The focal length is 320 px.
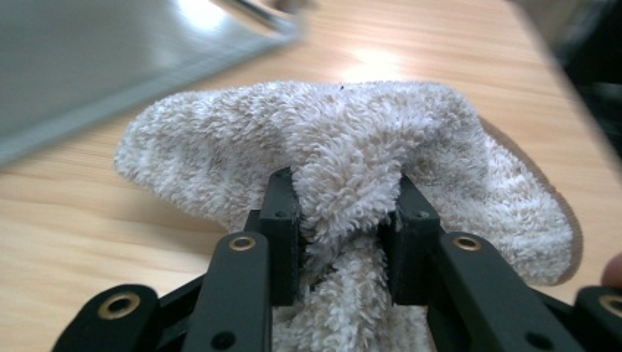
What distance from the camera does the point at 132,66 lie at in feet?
0.82

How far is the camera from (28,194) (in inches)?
6.77

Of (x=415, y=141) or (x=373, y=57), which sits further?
(x=373, y=57)

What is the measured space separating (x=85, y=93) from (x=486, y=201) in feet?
0.85

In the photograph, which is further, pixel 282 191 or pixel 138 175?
pixel 138 175

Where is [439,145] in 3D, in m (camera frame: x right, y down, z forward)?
(0.042, -0.010, 0.103)

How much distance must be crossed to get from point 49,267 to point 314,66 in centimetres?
21.6

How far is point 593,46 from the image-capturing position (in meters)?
1.08

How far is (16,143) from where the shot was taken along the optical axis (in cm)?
19.4

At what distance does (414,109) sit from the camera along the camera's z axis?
0.318ft

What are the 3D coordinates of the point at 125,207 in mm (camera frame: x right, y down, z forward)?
(-99, 17, 170)

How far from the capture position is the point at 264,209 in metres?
0.08

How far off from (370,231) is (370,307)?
0.02 m

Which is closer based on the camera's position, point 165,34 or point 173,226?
point 173,226

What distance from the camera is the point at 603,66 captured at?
3.620 ft

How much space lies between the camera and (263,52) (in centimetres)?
27.2

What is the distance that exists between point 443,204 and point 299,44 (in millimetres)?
225
